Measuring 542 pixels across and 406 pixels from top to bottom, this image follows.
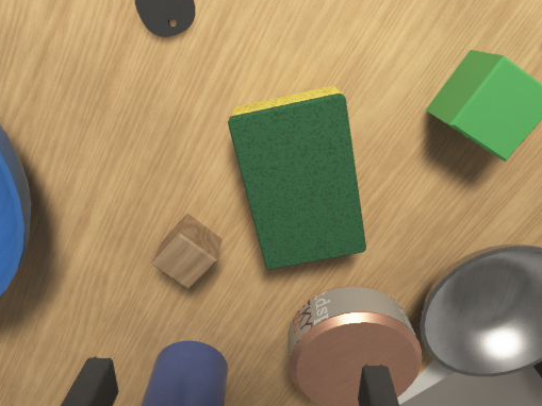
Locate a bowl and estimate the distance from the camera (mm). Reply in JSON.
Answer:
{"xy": [503, 309], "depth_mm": 280}

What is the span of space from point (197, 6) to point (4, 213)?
0.525ft

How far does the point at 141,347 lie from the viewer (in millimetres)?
298

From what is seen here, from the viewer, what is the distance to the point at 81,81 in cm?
22.2

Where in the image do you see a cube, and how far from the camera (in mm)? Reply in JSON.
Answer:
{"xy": [492, 102], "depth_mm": 191}

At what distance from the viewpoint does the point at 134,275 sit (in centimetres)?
27.3

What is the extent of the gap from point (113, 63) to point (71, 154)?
5.9 cm

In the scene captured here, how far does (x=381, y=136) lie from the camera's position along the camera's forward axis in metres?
0.234

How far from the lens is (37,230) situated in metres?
0.259

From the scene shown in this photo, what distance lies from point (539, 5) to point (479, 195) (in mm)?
104

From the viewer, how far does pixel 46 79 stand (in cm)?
22.2

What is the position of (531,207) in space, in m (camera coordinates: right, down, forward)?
(0.161, 0.003, 0.253)

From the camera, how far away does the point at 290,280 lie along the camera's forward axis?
0.275m

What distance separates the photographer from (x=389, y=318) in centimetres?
24.8

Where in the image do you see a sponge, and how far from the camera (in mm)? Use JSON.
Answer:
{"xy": [299, 176], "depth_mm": 213}

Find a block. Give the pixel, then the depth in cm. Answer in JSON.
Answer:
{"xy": [187, 251], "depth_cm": 23.4}

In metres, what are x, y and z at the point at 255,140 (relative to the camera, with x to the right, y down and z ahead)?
(-0.008, -0.031, 0.205)

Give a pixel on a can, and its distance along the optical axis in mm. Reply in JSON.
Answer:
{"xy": [349, 343], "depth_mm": 252}
